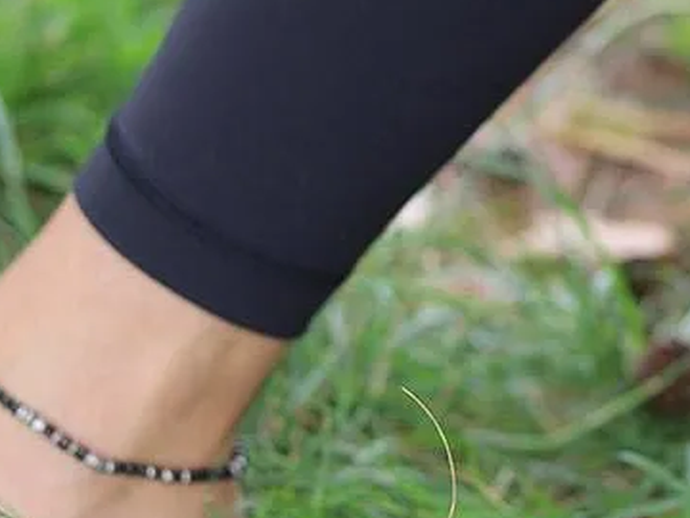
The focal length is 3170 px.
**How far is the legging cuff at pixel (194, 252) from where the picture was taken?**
Roughly 85 centimeters from the viewpoint.

